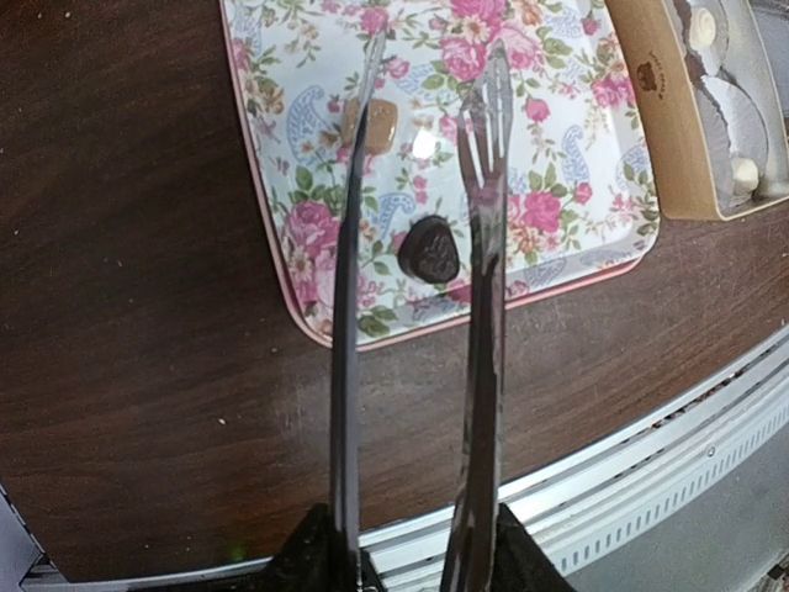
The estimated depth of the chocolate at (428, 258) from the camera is 190 mm.
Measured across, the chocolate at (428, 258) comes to 27 mm.
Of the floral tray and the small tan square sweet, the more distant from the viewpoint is the floral tray.
